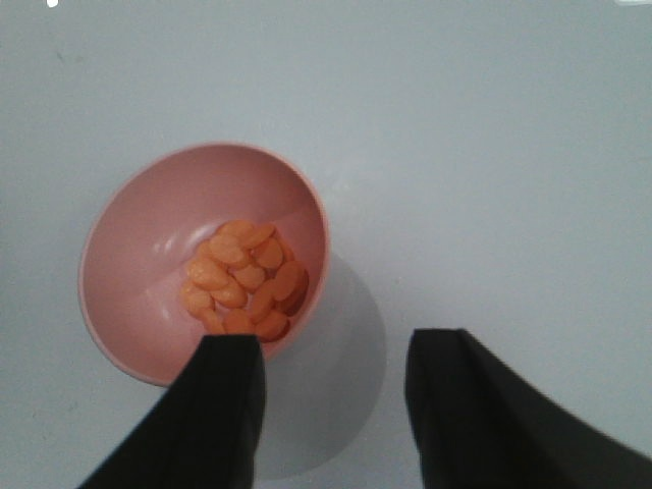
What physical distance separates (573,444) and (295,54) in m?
0.35

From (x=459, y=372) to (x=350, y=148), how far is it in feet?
0.83

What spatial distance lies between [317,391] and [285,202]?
0.11m

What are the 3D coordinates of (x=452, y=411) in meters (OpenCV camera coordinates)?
(0.023, 0.031, 0.088)

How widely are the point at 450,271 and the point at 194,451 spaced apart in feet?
0.78

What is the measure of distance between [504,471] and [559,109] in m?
0.30

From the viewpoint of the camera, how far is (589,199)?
297 millimetres

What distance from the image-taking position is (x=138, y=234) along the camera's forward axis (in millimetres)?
297

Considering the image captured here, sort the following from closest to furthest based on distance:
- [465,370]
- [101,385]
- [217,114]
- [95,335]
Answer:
1. [465,370]
2. [95,335]
3. [101,385]
4. [217,114]

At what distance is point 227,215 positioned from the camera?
0.32 metres

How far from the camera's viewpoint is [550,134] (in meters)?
0.32

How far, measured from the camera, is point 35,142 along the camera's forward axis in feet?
1.27

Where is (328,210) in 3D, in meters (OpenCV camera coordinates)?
(0.004, -0.015, 0.323)

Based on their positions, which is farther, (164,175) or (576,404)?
(164,175)

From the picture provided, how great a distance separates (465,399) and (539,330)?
206 millimetres

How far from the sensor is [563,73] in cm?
33.3

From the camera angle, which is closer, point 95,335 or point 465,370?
point 465,370

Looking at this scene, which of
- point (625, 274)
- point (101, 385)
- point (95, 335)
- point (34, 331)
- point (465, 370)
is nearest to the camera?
point (465, 370)

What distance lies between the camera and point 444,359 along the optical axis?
0.10m

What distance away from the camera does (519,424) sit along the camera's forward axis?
0.251ft

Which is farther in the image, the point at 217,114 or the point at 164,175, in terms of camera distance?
the point at 217,114

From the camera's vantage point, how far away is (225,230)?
1.026 ft

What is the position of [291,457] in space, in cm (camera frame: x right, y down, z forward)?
(-1.7, 12.0, 27.0)
